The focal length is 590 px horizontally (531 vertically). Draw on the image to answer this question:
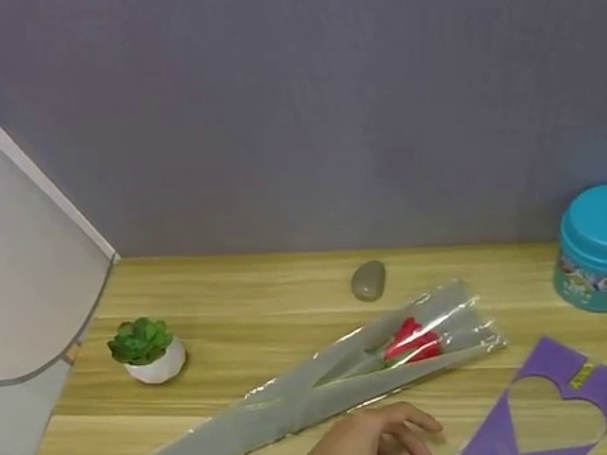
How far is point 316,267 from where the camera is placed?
71.3 centimetres

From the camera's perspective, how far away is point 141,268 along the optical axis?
0.780 meters

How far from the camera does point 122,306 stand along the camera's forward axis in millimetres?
739

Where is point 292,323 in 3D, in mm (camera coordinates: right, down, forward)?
(-13, 118, 655)

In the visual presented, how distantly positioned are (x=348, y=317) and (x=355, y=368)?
7.5cm

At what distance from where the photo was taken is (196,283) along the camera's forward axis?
0.745 m

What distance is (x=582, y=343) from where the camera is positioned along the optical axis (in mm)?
558

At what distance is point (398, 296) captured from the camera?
25.68 inches

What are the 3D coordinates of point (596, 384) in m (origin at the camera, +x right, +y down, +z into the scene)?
(0.277, 0.162, 0.524)

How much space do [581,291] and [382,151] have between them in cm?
25.2

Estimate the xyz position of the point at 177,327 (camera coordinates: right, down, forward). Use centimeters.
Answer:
(-14.7, 12.9, 69.8)

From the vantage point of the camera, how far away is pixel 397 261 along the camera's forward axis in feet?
2.270

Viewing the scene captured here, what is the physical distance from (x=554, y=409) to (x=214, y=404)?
33.5 cm

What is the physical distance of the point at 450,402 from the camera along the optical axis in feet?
1.770

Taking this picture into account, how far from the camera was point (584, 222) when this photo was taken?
0.537 m
